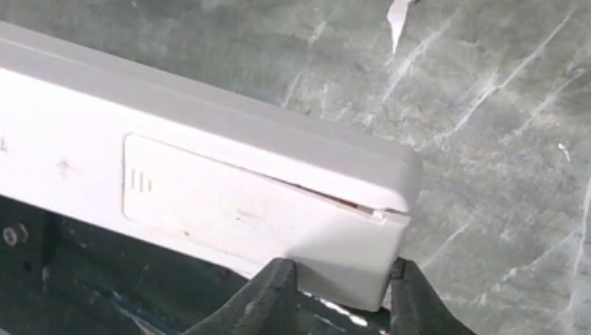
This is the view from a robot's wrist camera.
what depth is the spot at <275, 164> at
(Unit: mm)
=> Around 138 mm.
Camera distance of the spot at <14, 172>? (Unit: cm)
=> The camera is 15.7 cm from the spot at <14, 172>.
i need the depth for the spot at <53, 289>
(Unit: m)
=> It's roughly 0.381 m from the lens.
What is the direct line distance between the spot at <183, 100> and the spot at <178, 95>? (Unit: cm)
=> approx 0.2 cm
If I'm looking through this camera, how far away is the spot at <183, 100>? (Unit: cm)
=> Looks like 14.6 cm.
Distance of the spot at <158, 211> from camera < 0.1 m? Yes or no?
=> No
